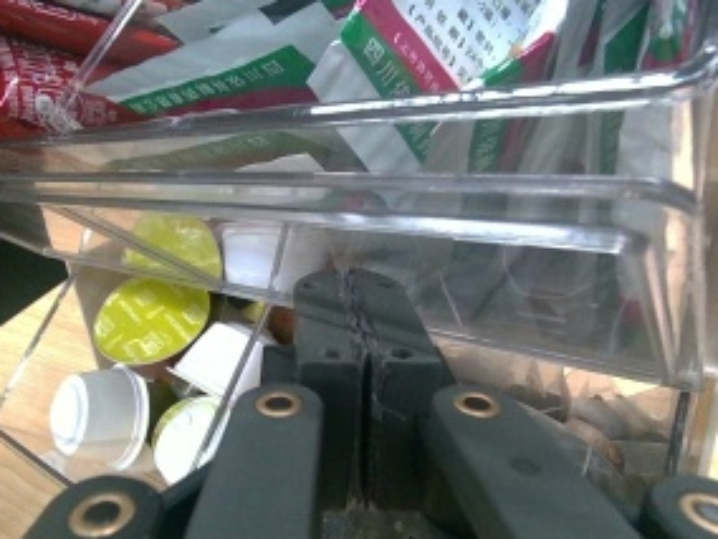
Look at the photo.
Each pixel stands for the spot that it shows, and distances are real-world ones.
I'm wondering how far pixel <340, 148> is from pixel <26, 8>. Taking depth into account, pixel <26, 8> and pixel <340, 148> are 9.8 cm apart.
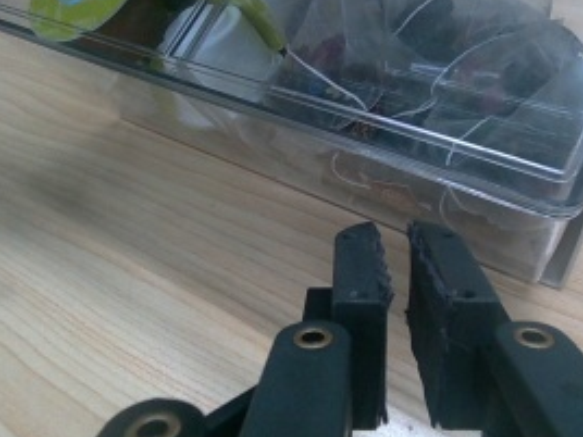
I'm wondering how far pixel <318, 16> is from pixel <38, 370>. Taking depth into account, pixel <38, 370> and pixel <318, 16> are 16.2 cm apart.
